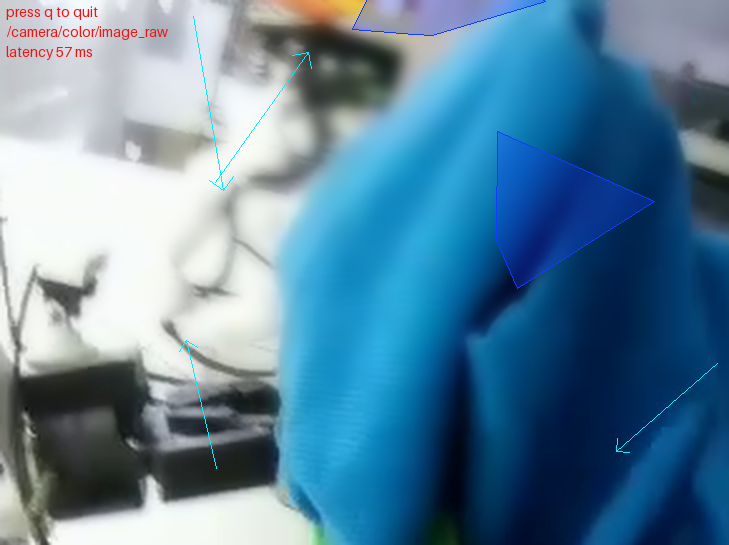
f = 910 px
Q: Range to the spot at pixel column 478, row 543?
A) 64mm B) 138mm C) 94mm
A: B
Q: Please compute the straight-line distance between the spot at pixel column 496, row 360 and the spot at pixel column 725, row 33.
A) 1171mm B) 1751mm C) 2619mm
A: C
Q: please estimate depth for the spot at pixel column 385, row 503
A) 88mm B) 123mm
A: B
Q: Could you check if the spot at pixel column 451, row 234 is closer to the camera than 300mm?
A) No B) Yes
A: B
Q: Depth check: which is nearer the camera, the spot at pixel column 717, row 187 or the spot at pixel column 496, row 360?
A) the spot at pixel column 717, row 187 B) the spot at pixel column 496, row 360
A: B
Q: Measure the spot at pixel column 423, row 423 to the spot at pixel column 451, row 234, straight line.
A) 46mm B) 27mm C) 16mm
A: B
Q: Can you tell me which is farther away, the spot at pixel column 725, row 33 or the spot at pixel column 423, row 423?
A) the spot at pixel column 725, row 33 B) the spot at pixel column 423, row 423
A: A
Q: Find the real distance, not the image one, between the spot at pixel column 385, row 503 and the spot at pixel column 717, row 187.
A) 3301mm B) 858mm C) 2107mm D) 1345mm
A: C
